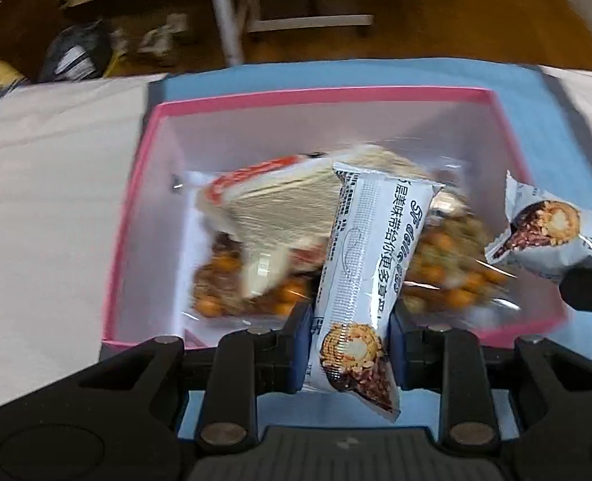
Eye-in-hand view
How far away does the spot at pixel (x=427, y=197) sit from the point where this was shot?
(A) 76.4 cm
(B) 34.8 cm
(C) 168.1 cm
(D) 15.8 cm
D

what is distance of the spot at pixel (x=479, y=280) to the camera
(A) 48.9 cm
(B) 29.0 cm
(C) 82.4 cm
B

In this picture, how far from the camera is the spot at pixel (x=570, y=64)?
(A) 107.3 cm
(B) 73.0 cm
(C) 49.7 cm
A

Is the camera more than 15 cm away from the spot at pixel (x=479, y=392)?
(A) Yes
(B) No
B

